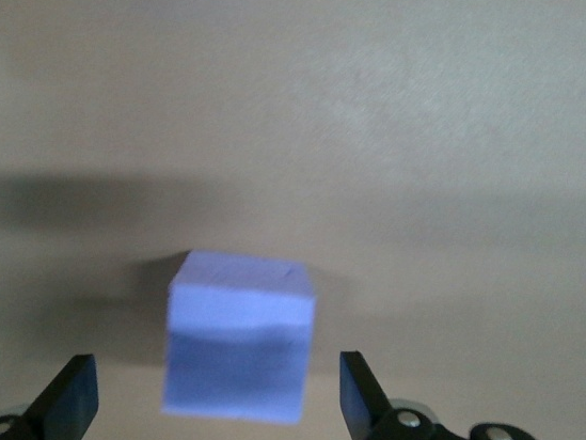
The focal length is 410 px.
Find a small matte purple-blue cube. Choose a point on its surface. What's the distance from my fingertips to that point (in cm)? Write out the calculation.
Where the fingertips would meet: at (219, 358), depth ≈ 16.4 cm
Small matte purple-blue cube: at (240, 310), depth ≈ 16.5 cm
Forward = object depth − fingertip depth = 16.5 − 16.4 = 0.1 cm
Right of the fingertips ≈ 0.8 cm
Down from the fingertips ≈ -1.9 cm
Distance = √(forward² + right² + down²) = √(0.1² + 0.8² + (-1.9)²) = 2.1 cm
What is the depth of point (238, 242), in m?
0.23
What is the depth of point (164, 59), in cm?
21.4
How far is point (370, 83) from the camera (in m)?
0.22
